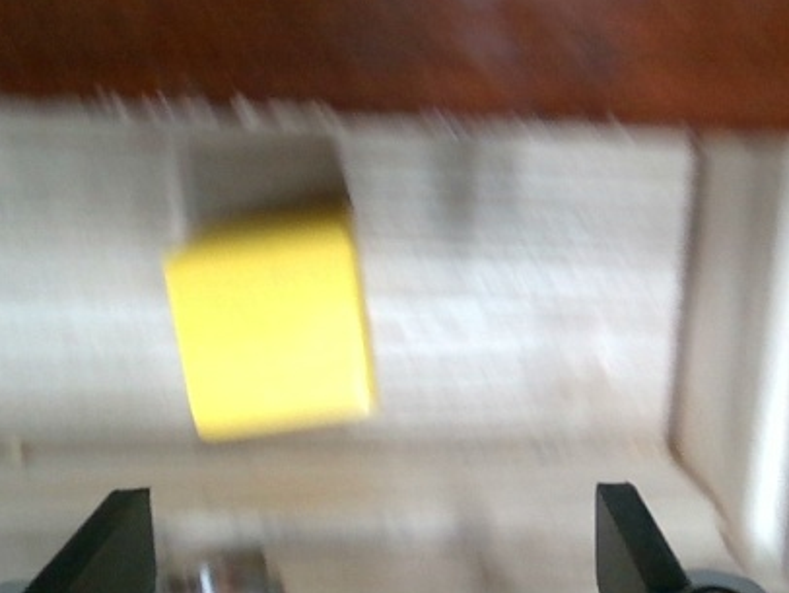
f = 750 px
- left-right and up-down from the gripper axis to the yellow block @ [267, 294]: 33 mm left and 35 mm up
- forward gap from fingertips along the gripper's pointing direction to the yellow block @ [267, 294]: 51 mm
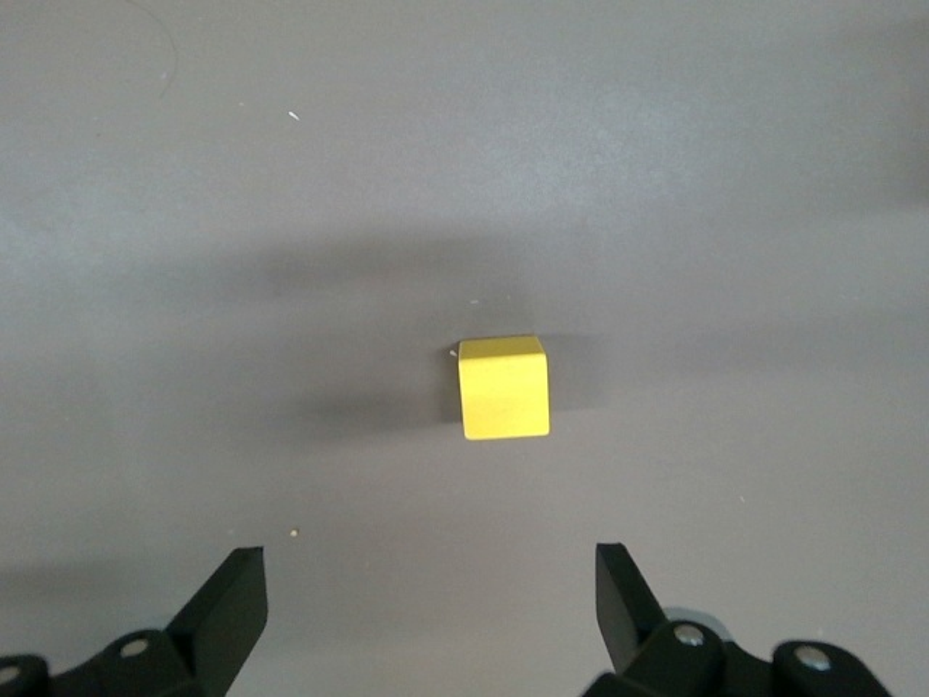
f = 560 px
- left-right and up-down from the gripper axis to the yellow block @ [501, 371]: 32 mm right and 29 mm up
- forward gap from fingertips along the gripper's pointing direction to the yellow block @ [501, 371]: 166 mm
